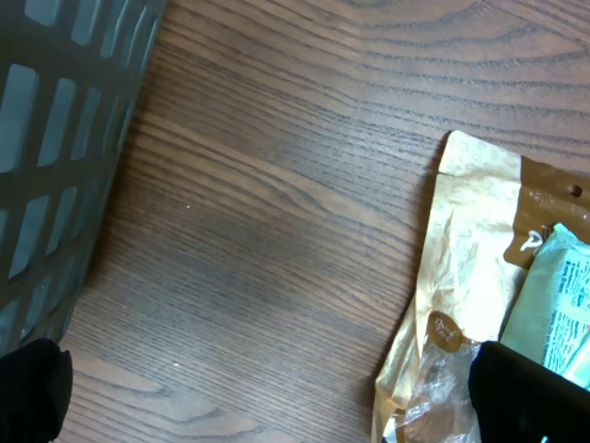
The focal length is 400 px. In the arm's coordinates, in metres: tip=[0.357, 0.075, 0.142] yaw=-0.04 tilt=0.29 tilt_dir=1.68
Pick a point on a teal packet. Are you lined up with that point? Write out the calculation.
Teal packet: at (577, 321)
Where the gripper would land: (267, 238)
Offset right in the picture ≈ 0.152 m
Offset up in the picture ≈ -0.029 m
Picture right, in the arm's axes = (cos(yaw), sin(yaw)) = (cos(-0.04), sin(-0.04)) = (0.999, -0.040)
Picture up, in the arm's axes = (-sin(yaw), cos(yaw)) = (0.040, 0.999)
Move = offset right * picture right + offset up * picture up = 0.152 * (0.999, -0.040) + (-0.029) * (0.040, 0.999) = (0.151, -0.035) m
Goal = tip + move = (0.357, 0.075) + (0.151, -0.035) = (0.508, 0.040) m
Length of the move = sqrt(0.151^2 + (-0.035)^2) = 0.155 m
Lined up (within 0.02 m)? 0.155 >= 0.02, so no
